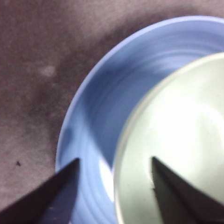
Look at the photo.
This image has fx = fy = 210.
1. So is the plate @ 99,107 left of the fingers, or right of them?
Left for the plate @ 99,107.
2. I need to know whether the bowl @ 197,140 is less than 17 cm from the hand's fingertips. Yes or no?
yes
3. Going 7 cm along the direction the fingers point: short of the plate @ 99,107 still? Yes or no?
no
